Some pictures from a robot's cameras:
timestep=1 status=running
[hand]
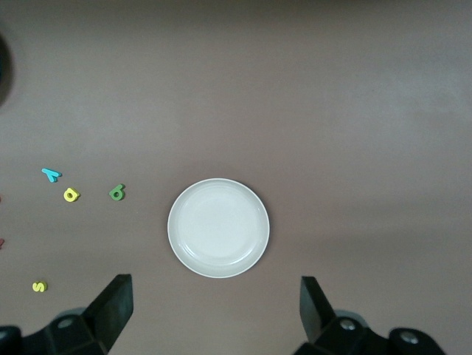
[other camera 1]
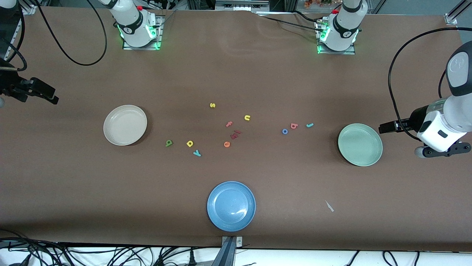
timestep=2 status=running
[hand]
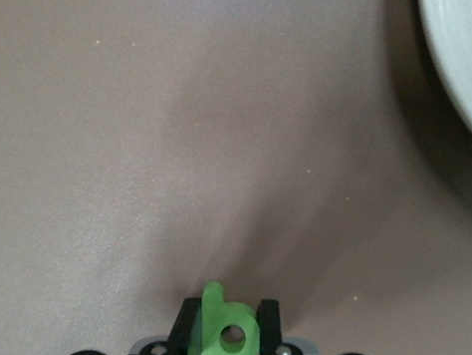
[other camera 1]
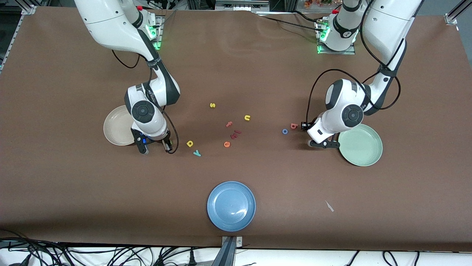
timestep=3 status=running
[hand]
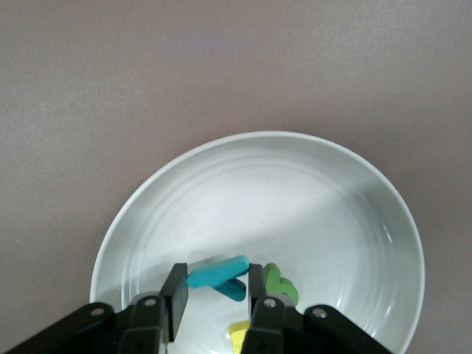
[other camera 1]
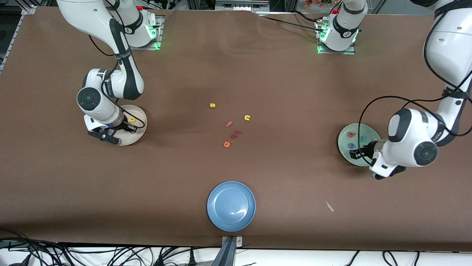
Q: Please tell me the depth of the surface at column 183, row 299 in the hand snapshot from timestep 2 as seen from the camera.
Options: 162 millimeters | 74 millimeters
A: 162 millimeters
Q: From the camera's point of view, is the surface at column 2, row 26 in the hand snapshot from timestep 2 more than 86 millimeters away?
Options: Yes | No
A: Yes
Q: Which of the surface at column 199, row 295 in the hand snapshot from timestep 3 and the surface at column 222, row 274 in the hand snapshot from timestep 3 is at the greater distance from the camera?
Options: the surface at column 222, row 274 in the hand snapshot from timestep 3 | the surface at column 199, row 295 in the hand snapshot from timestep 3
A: the surface at column 199, row 295 in the hand snapshot from timestep 3
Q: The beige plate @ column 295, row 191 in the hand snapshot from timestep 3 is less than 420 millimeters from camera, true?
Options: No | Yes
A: Yes
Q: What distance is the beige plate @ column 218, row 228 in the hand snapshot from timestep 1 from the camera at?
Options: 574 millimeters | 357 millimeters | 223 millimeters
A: 574 millimeters
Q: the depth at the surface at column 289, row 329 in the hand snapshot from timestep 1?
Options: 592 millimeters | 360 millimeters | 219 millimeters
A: 592 millimeters
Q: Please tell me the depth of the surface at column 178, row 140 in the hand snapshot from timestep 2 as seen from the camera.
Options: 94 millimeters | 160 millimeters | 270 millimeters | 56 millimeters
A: 160 millimeters
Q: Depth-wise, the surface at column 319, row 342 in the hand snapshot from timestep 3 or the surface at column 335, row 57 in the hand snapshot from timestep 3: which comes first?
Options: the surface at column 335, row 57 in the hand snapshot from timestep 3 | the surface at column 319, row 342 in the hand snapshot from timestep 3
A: the surface at column 319, row 342 in the hand snapshot from timestep 3
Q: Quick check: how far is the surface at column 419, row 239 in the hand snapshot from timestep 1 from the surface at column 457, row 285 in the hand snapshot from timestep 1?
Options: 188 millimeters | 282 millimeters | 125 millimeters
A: 125 millimeters
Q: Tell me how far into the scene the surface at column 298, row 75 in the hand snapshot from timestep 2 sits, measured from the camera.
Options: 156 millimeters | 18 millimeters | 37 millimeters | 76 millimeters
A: 156 millimeters
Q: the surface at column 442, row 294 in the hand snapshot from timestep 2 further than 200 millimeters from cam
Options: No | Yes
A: No
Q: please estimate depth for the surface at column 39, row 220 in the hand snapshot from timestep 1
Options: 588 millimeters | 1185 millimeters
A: 588 millimeters
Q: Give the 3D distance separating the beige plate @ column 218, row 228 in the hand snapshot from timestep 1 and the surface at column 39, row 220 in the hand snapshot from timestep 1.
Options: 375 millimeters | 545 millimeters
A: 375 millimeters
